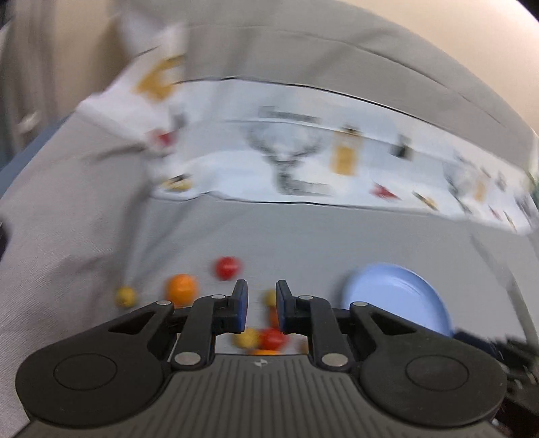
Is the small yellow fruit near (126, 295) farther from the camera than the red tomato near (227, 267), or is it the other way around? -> The red tomato
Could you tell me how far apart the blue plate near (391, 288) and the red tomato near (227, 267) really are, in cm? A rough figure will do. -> Approx. 27 centimetres
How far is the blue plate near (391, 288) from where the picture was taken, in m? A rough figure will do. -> Approx. 0.37 metres
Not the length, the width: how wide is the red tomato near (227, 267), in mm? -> Approx. 35 millimetres
